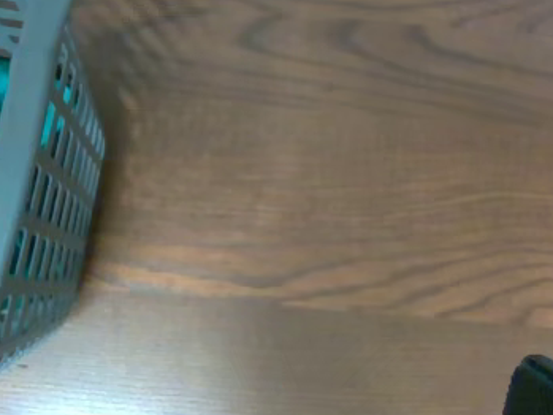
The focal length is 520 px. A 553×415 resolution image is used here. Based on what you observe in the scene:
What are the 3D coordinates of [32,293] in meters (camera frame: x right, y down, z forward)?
(-0.150, 0.053, 0.301)

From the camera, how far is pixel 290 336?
0.467 meters

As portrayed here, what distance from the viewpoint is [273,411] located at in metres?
0.454

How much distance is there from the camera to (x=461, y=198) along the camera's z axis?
0.503m

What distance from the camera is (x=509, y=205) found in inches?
19.93

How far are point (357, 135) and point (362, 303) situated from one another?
0.160 m

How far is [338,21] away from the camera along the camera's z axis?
0.527 meters

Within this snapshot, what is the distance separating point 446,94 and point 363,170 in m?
0.114

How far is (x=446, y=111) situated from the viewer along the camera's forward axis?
518 millimetres

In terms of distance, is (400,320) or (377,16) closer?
(400,320)

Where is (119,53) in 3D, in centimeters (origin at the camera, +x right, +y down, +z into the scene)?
(-15.7, -15.4, 50.3)

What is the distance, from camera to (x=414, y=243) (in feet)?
1.614

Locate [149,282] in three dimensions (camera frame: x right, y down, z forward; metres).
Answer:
(-0.117, 0.069, 0.465)

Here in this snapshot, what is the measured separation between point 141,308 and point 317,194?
0.640ft

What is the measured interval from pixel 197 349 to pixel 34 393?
0.152 m

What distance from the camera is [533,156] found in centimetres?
51.7

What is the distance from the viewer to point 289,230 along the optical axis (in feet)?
1.590

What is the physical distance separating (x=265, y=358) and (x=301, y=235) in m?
0.117
